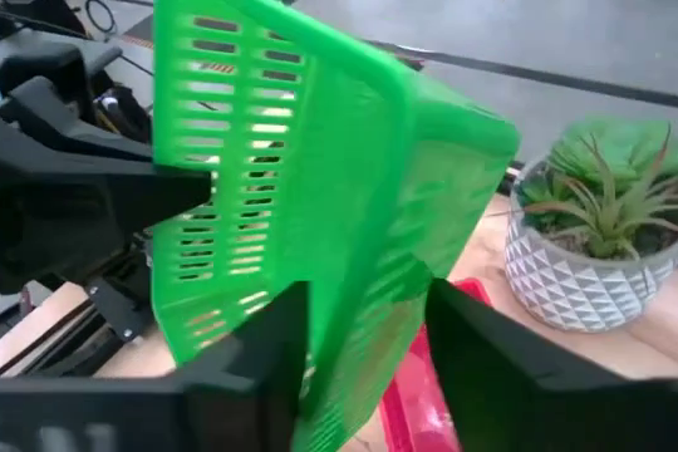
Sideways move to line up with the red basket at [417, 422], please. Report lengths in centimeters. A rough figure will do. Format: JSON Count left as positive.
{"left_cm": -7}
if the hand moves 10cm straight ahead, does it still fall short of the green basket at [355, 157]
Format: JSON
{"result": false}
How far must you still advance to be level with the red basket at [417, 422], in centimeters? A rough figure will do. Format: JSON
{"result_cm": 19}
